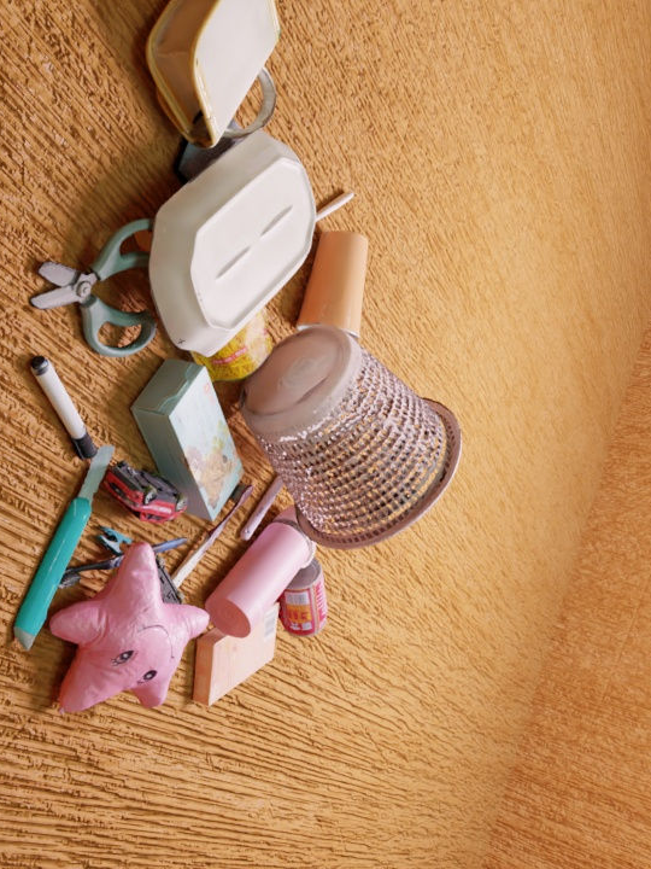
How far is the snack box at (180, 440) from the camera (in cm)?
116.1
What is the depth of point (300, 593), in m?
1.422
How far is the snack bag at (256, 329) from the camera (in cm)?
112.1
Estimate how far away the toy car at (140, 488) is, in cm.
110.9
